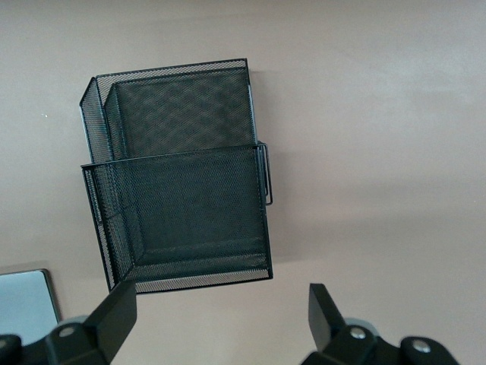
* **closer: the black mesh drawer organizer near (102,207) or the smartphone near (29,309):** the black mesh drawer organizer
